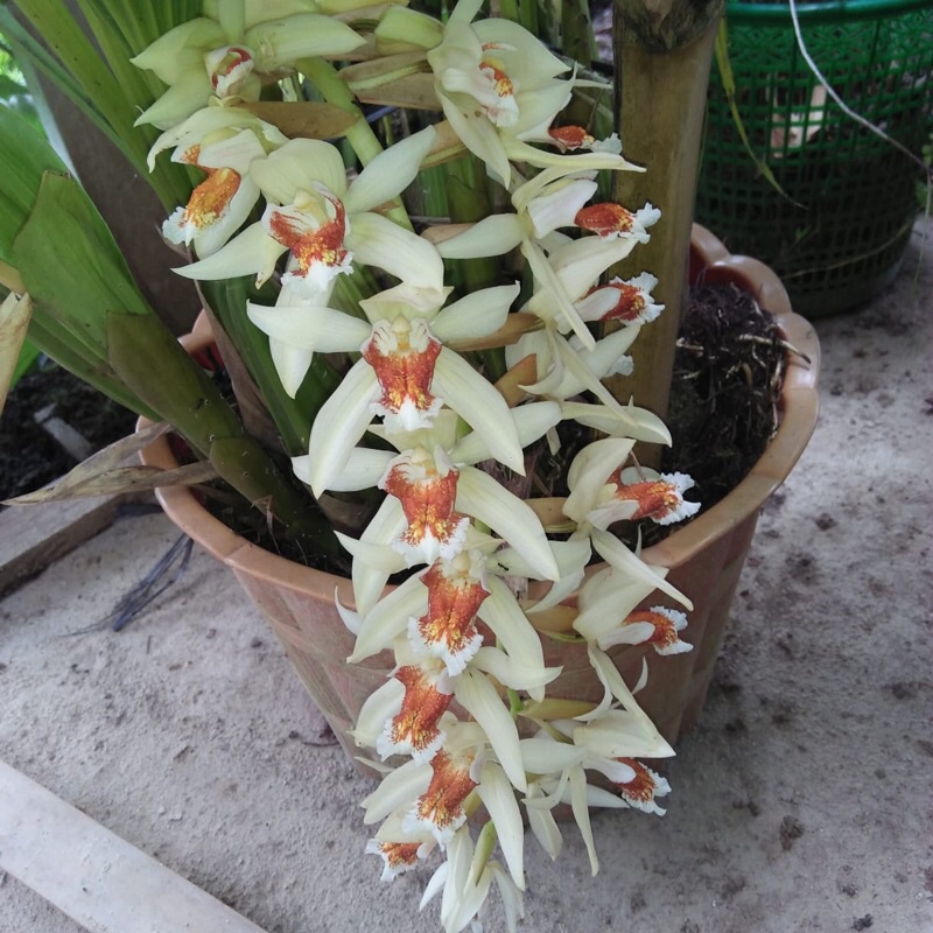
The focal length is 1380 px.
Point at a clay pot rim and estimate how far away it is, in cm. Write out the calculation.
Location: (653, 555)
Edges: (205, 546), (816, 383)
Size in pixels = √((816 − 205)² + (546 − 383)²) = 632 px
Actual size ≈ 29.7 cm
Distance from the camera = focal length × actual size / size in pixels = 1380 × 29.7 / 632 = 64.9 cm
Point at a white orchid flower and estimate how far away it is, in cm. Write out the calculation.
Location: (328, 221)
Edges: (176, 269), (414, 176)
Size in pixels = √((414 − 176)² + (269 − 176)²) = 256 px
Actual size ≈ 8.8 cm
Distance from the camera = focal length × actual size / size in pixels = 1380 × 8.8 / 256 = 47.4 cm
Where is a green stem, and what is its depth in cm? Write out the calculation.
Location: (208, 422)
Edges: (107, 315), (334, 553)
Size in pixels = √((334 − 107)² + (553 − 315)²) = 329 px
Actual size ≈ 15.0 cm
Distance from the camera = focal length × actual size / size in pixels = 1380 × 15.0 / 329 = 62.9 cm
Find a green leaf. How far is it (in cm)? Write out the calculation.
Location: (74, 262)
Edges: (41, 181), (104, 356)
Size in pixels = √((104 − 41)² + (356 − 181)²) = 186 px
Actual size ≈ 7.6 cm
Distance from the camera = focal length × actual size / size in pixels = 1380 × 7.6 / 186 = 56.4 cm
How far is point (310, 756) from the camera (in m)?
0.833
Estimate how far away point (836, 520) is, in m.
0.924
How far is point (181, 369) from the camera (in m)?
0.615
